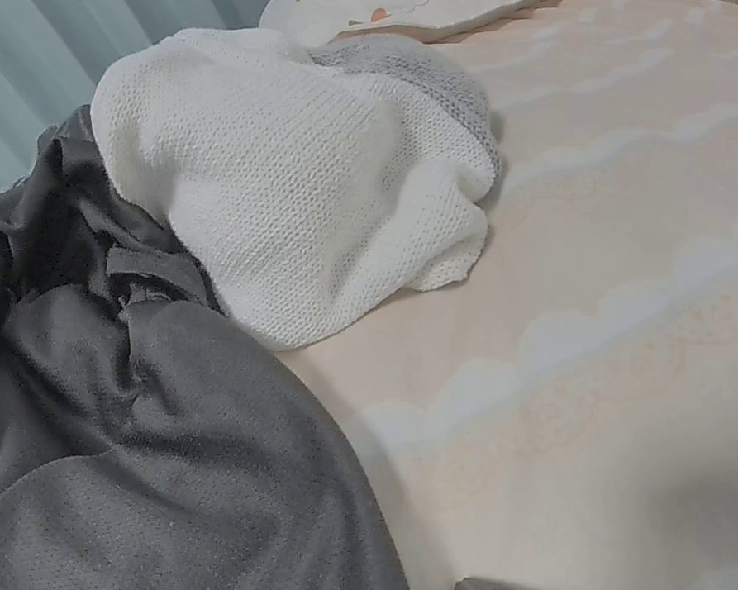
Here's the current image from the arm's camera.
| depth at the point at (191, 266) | 15.5 centimeters. |
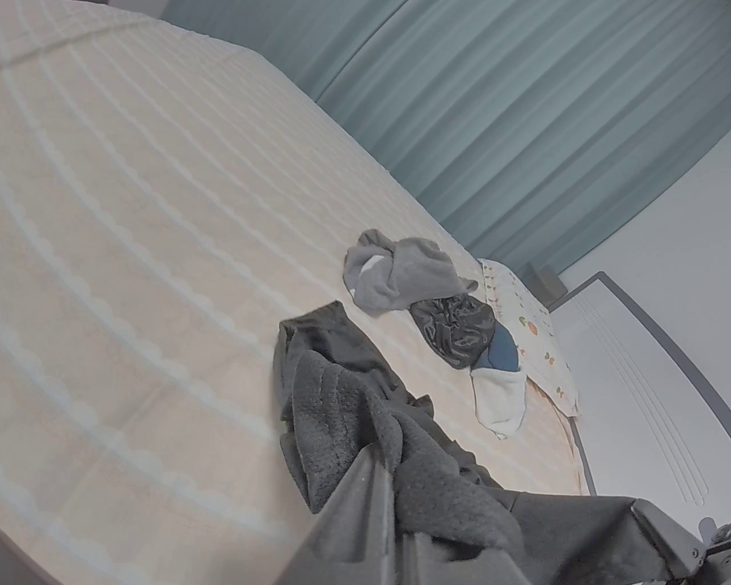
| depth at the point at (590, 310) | 106.1 centimeters. |
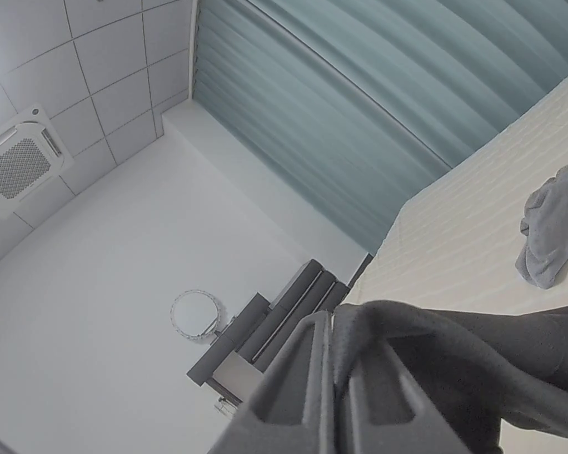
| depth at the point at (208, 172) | 324.8 centimeters. |
